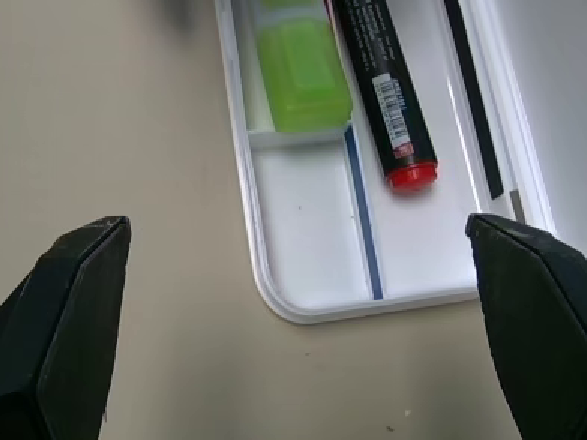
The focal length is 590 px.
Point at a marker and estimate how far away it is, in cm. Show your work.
Position in the image: (404, 144)
Edge pixels: (347, 41), (393, 26)
Span in the image = √((393 − 347)² + (41 − 26)²) = 48 px
Actual span ≈ 1.7 cm
Distance from the camera = focal length × actual span ÷ span in the image = 590 × 1.7 ÷ 48 = 20.9 cm
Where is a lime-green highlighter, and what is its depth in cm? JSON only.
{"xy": [308, 90], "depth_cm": 18.5}
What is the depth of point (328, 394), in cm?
18.9
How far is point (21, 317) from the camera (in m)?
0.085
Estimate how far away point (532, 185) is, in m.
0.191
